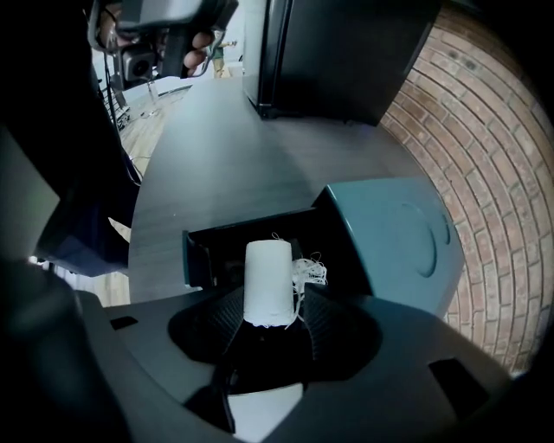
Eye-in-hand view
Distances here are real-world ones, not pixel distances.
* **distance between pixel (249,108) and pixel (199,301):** 42.1 cm.
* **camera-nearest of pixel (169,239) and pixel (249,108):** Pixel (169,239).
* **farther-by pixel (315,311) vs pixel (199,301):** 2.3 cm.
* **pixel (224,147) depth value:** 21.4 cm.
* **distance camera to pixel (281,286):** 8.6 cm.
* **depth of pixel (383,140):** 33.6 cm.
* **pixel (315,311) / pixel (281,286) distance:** 2.9 cm.
